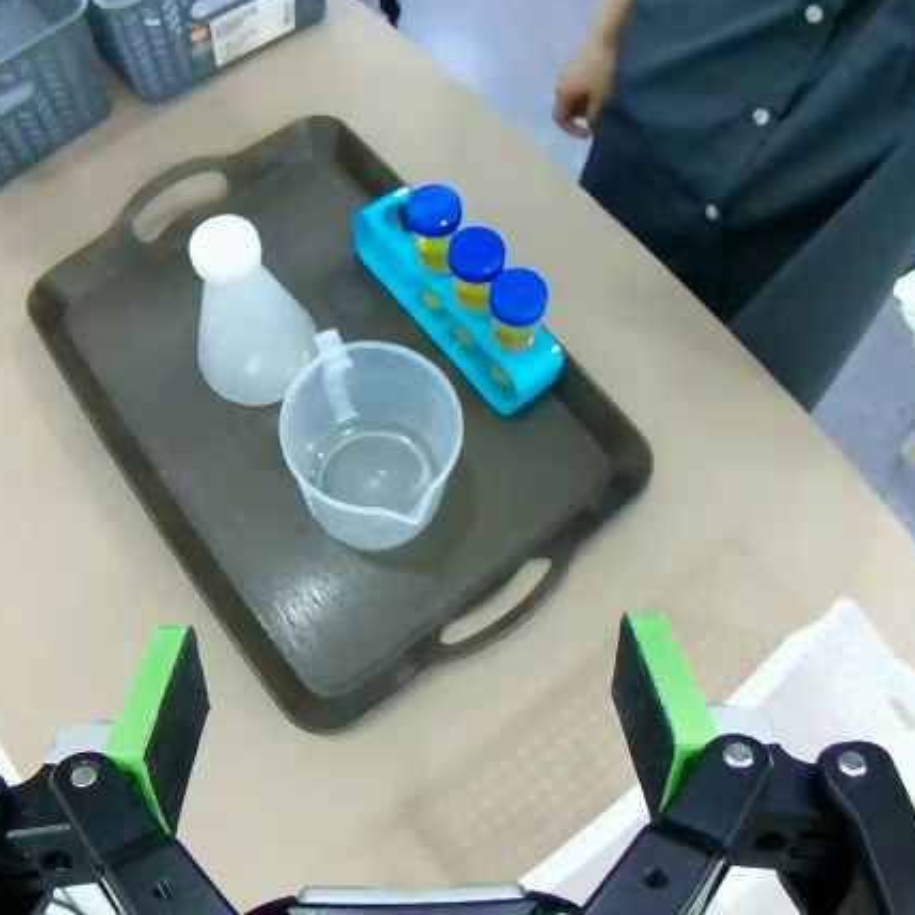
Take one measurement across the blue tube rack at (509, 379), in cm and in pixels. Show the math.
Real size ≈ 17.6 cm
Opposite edges: (364, 209), (543, 393)
Size in the image = sqrt((543 - 364)^2 + (393 - 209)^2) = 257 px
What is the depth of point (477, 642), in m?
0.436
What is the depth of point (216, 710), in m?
0.455
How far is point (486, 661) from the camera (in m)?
0.468
